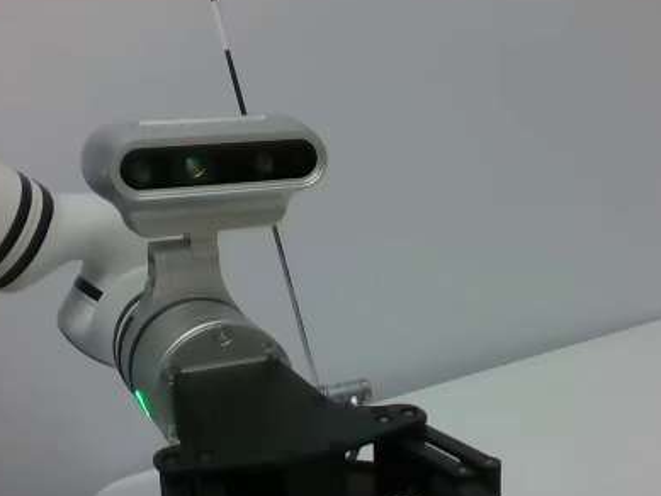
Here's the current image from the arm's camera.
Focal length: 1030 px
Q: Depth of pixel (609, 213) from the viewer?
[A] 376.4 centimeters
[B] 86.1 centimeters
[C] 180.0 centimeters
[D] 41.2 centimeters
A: [B] 86.1 centimeters
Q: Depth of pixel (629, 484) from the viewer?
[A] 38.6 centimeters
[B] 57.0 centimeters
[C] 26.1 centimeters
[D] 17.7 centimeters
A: [B] 57.0 centimeters
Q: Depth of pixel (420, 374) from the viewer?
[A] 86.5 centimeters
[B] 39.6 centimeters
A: [A] 86.5 centimeters
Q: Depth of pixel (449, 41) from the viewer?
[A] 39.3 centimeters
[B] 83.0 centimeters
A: [B] 83.0 centimeters
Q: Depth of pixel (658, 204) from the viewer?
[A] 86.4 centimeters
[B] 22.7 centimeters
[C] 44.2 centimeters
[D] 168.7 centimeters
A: [A] 86.4 centimeters
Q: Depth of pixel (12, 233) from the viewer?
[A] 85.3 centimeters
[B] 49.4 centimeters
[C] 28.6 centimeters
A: [B] 49.4 centimeters
